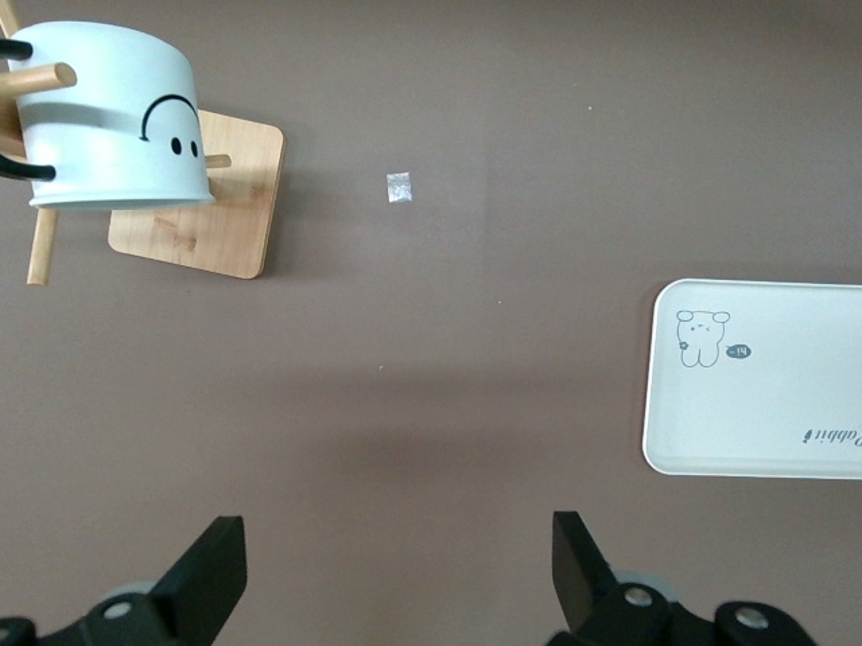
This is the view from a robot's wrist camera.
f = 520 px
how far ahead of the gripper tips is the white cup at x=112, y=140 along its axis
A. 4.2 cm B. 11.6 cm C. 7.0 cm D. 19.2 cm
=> B.
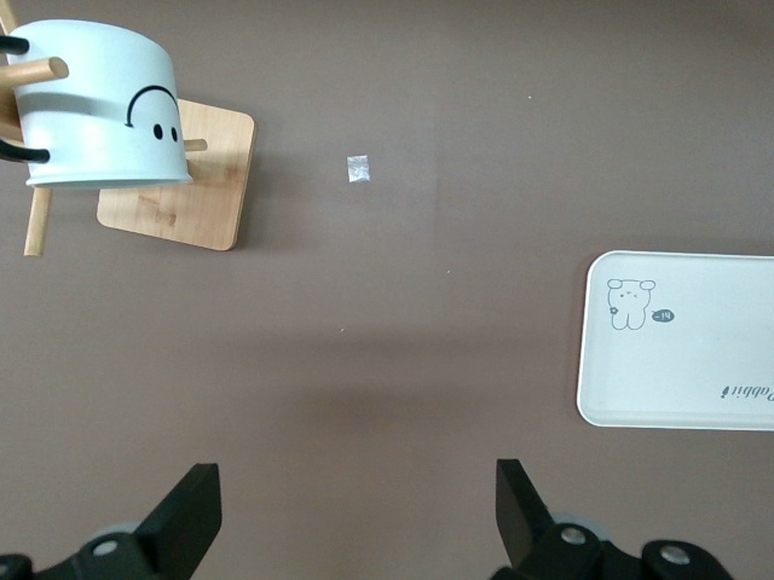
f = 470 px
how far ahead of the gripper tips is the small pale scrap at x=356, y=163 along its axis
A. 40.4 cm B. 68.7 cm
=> A.
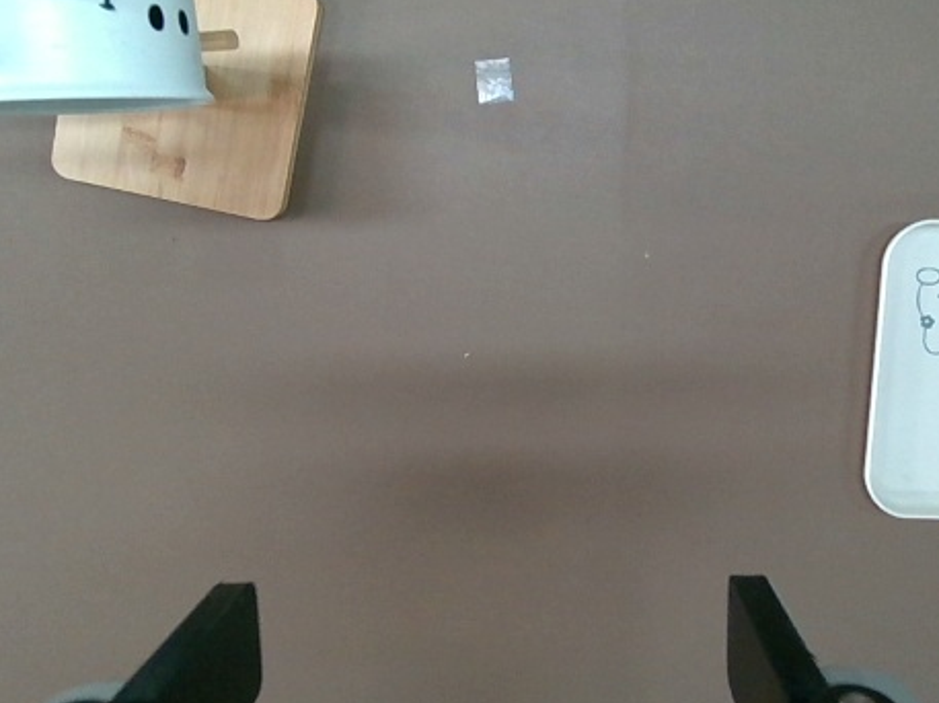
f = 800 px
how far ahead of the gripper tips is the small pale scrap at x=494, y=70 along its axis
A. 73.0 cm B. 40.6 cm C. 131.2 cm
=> B.
